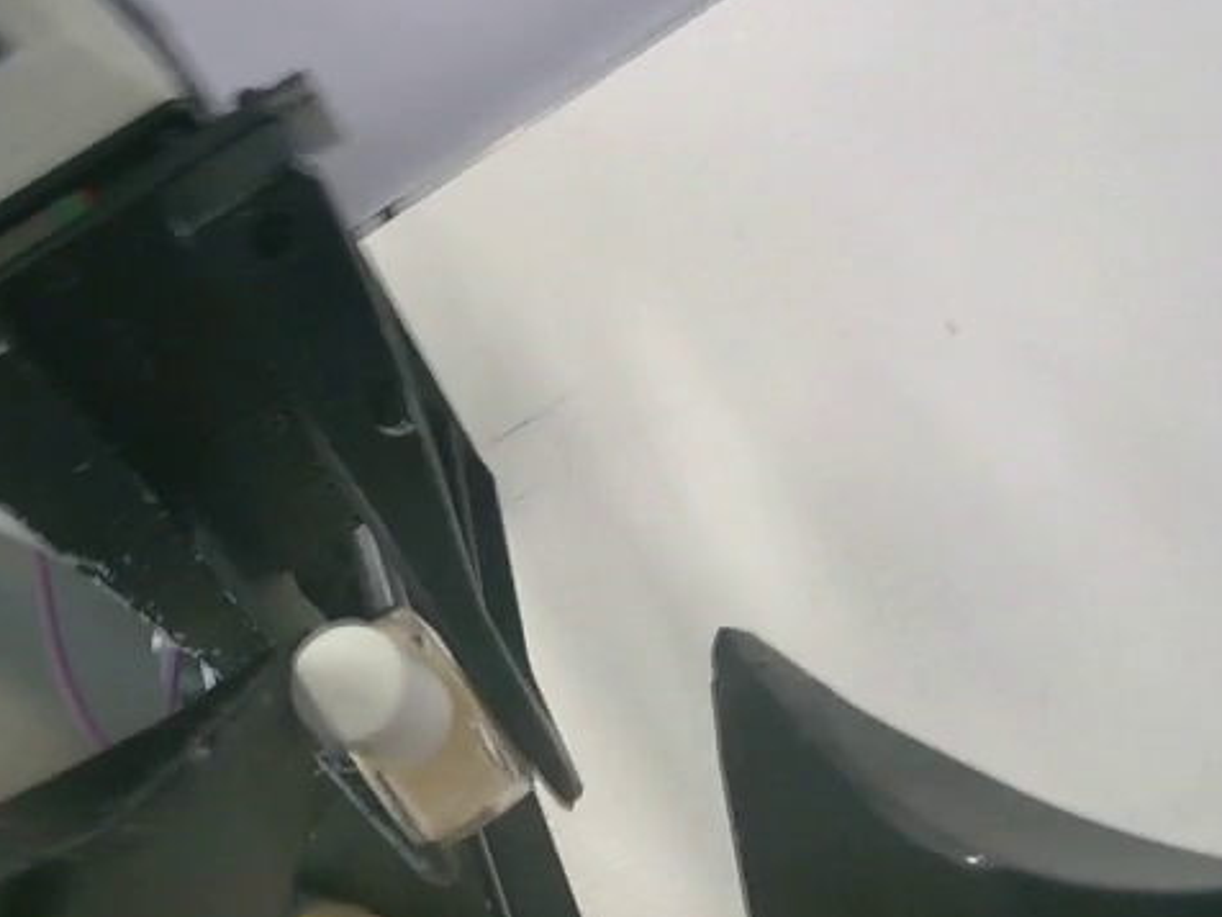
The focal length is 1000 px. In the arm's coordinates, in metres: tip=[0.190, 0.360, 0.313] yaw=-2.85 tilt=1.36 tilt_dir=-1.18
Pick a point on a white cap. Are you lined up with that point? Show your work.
White cap: at (365, 692)
Going straight down, the gripper lands at: (839, 886)
Offset right in the image ≈ -0.024 m
Offset up in the image ≈ -0.003 m
Image right, in the arm's axes = (cos(yaw), sin(yaw)) = (cos(-2.85), sin(-2.85)) = (-0.958, -0.287)
Image up, in the arm's axes = (-sin(yaw), cos(yaw)) = (0.287, -0.958)
Move = offset right × image right + offset up × image up = -0.024 × (-0.958, -0.287) + (-0.003) × (0.287, -0.958) = (0.022, 0.010) m
Target = tip + move = (0.190, 0.360) + (0.022, 0.010) = (0.212, 0.370) m
Distance to move = √(0.022² + 0.010²) = 0.024 m
Lined up (within 0.02 m)? 0.024 ≥ 0.02, so no
